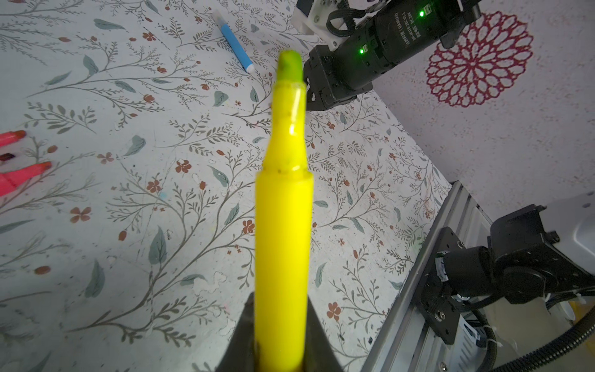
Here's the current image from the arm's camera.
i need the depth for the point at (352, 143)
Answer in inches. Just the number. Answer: 16.0
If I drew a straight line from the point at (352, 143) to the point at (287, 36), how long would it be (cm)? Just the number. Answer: 28.2
